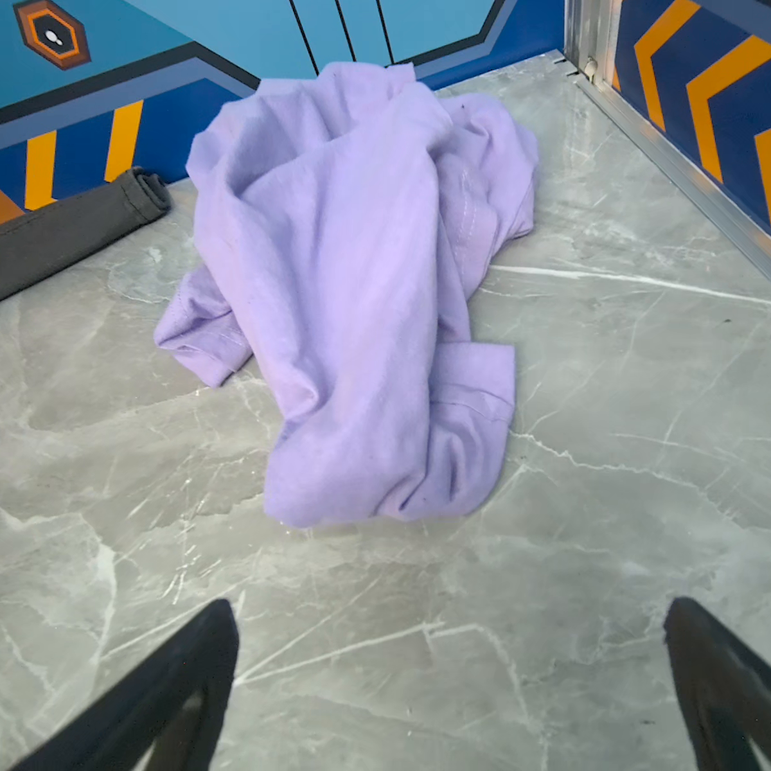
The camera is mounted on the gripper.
- Find the gripper-frame vertical offset from the pointing axis to the cloth seen at (x=364, y=186). Give it in cm. Roughly is fine.
- A correction of 7cm up.
- How far apart sideways are the gripper tips and the cloth seen at (x=364, y=186), and in what direction? Give it in cm. Roughly is fine.
- Probably 5cm to the left.
- Is the cloth seen at (x=364, y=186) still farther away than 30cm along the line the tool tip is pointing?
- No.
